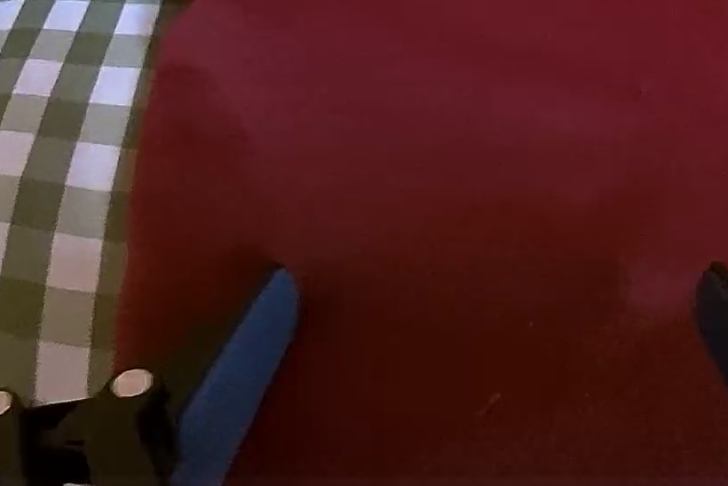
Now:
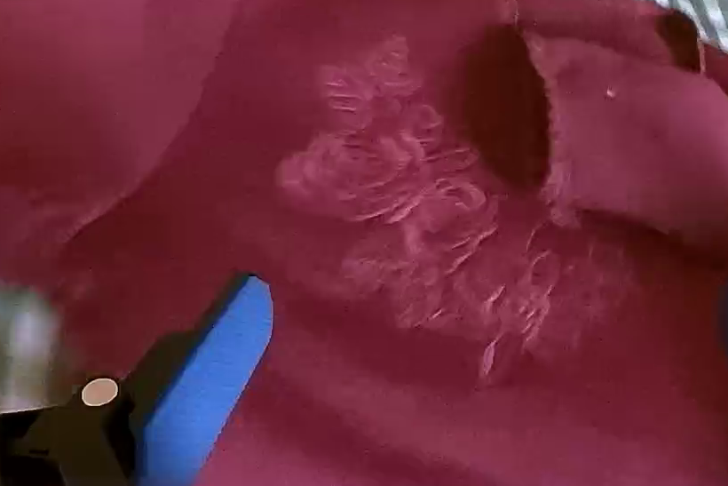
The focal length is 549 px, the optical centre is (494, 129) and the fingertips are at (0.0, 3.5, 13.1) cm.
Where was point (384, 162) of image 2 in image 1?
out of view
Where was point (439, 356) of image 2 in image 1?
out of view
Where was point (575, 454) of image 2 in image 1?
[666, 58]
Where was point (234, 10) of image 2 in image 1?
out of view
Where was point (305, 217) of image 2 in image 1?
out of view
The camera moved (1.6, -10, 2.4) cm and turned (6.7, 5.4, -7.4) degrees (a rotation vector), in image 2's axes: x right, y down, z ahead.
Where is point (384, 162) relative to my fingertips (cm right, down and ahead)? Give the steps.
Match in image 1: out of view, so can't triangulate
Depth ≈ 19.9 cm
Right of the camera = (x − centre x) × depth ÷ focal length = (384 − 494) × 19.9 ÷ 549 = -4.0 cm
Down from the camera = (y − centre y) × depth ÷ focal length = (162 − 129) × 19.9 ÷ 549 = 1.2 cm
From the fingertips = (right, down, depth) − fingertips = (-4.0, 1.2, 19.9) − (0.0, 3.5, 13.1) = (-4.0, -2.3, 6.8) cm
Between the fingers? no
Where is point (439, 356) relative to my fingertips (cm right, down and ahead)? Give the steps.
Match in image 1: out of view, so can't triangulate
Depth ≈ 16.3 cm
Right of the camera ≈ -1.8 cm
Down from the camera ≈ 7.2 cm
From the fingertips = (right, down, depth) − fingertips = (-1.8, 7.2, 16.3) − (0.0, 3.5, 13.1) = (-1.8, 3.7, 3.2) cm
Between the fingers? no
